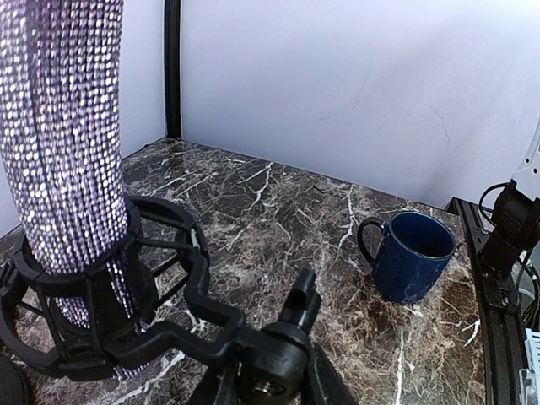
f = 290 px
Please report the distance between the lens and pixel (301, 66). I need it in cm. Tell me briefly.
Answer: Pixel (301, 66) lies at roughly 55.6 centimetres from the camera.
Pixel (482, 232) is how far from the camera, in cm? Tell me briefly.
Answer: Pixel (482, 232) appears at a camera distance of 43.4 centimetres.
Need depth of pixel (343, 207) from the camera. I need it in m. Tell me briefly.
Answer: Relative to the camera, pixel (343, 207) sits at a depth of 0.488 metres.
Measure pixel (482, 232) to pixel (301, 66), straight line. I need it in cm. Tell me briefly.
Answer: The 3D distance between pixel (482, 232) and pixel (301, 66) comes to 49.0 centimetres.
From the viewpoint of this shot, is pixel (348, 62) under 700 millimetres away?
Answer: Yes.
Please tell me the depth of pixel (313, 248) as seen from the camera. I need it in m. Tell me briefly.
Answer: From the viewpoint of this photo, pixel (313, 248) is 0.397 metres away.
